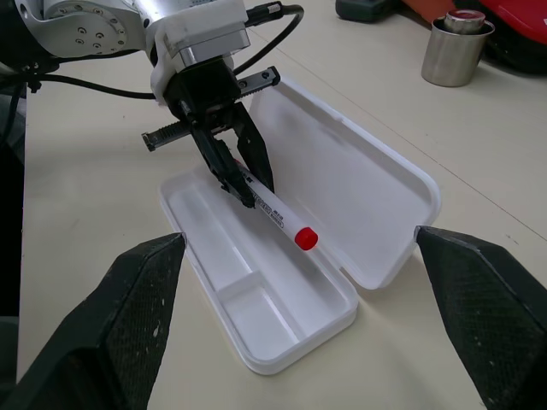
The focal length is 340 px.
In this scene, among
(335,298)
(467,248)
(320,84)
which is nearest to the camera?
(467,248)

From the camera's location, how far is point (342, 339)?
22.0 centimetres

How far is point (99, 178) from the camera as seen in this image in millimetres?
338

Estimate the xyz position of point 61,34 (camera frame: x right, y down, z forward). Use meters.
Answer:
(-0.155, -0.128, 0.249)

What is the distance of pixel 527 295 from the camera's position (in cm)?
6.2

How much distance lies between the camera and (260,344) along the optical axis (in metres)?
0.219

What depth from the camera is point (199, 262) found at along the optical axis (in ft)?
0.859

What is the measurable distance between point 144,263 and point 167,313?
2.0 centimetres

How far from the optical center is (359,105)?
1.396ft

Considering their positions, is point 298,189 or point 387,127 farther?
point 387,127

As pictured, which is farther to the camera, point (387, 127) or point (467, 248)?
point (387, 127)

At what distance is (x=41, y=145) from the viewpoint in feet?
1.265

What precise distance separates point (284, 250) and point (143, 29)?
199mm

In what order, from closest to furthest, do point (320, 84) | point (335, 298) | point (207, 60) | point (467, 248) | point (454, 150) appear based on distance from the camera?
point (467, 248)
point (207, 60)
point (335, 298)
point (454, 150)
point (320, 84)

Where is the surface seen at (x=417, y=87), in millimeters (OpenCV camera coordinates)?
(202, -160, 455)

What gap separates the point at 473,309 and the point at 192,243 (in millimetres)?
228

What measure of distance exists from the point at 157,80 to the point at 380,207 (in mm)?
169

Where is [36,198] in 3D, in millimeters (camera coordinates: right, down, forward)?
(-226, -6, 324)

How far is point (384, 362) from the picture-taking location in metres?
0.209

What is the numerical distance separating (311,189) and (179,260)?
177mm

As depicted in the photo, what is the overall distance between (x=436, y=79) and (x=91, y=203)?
1.481 ft

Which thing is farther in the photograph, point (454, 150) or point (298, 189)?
point (454, 150)

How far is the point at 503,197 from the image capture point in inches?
12.10
